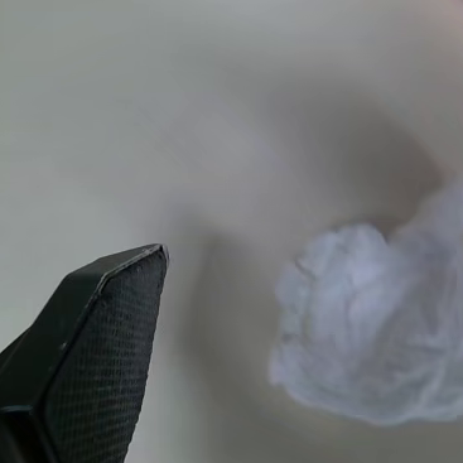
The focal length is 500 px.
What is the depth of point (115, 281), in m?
0.075
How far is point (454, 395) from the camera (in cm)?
10.4
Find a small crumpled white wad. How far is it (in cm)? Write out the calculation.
Position in the image: (391, 321)
Opposite edges: (356, 224), (409, 421)
Span in pixels = √((409 - 356)² + (421 - 224)²) = 204 px
Actual span ≈ 4.6 cm
Depth = focal length × actual span / span in pixels = 500 × 4.6 / 204 = 11.3 cm
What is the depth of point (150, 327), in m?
0.090
